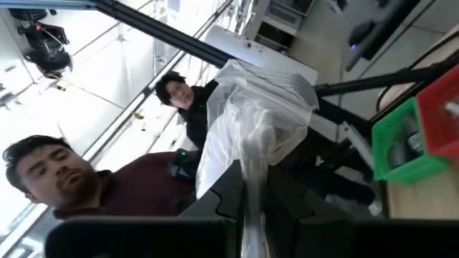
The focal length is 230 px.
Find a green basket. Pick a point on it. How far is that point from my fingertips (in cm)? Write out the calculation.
Where the fingertips would meet: pixel (252, 169), depth ≈ 10.9 cm
Green basket: pixel (423, 167), depth ≈ 40.2 cm
Ahead = object depth - fingertip depth = 40.2 - 10.9 = 29.3 cm
Right of the fingertips ≈ 32.8 cm
Down from the fingertips ≈ 4.7 cm
Total distance = sqrt(ahead^2 + right^2 + down^2) = sqrt(29.3^2 + 32.8^2 + 4.7^2) = 44.2 cm
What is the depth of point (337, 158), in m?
0.72
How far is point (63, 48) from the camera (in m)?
2.27
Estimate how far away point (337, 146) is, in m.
0.75
